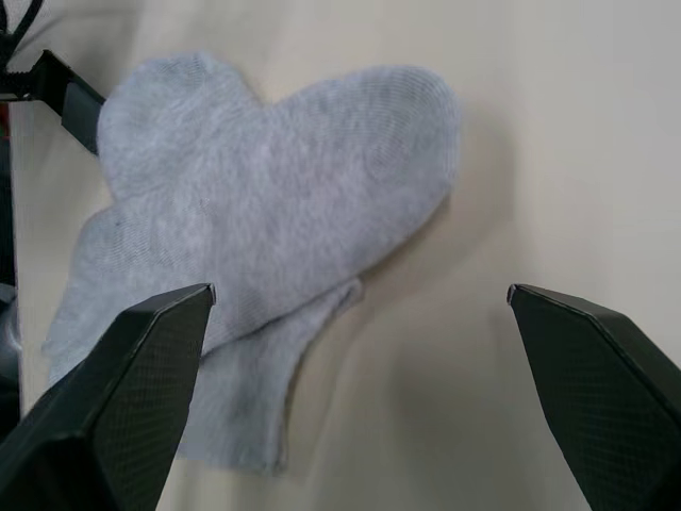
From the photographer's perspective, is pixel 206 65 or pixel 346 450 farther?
pixel 206 65

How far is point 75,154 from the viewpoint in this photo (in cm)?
24.0

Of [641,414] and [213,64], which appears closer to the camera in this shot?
[641,414]

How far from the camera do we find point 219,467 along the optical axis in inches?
5.25

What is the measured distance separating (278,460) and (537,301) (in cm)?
9.0

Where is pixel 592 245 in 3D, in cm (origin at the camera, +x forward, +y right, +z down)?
(11.3, 6.9, -0.2)

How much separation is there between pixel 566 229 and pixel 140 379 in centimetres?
11.1

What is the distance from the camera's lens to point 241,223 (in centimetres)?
13.5

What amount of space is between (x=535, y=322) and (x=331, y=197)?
66 millimetres

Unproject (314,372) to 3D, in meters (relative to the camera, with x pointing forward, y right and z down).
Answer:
(0.130, -0.008, 0.037)

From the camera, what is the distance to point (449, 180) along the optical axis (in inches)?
4.53

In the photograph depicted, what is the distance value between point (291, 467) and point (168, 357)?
70mm

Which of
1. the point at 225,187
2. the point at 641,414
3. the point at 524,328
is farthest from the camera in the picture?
the point at 225,187

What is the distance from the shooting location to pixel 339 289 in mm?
128

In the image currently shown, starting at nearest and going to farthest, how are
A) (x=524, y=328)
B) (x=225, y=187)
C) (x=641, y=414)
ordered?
(x=641, y=414), (x=524, y=328), (x=225, y=187)

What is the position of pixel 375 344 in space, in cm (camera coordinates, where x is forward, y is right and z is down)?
(12.6, 1.1, 2.7)

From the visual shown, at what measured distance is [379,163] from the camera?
0.12 m

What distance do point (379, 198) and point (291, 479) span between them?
0.09 m

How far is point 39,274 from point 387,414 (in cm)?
19.0

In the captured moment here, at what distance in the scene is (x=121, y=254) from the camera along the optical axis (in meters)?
0.16

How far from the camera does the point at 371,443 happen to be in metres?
0.12

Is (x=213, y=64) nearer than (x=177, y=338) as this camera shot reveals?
No

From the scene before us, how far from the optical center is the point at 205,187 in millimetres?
148
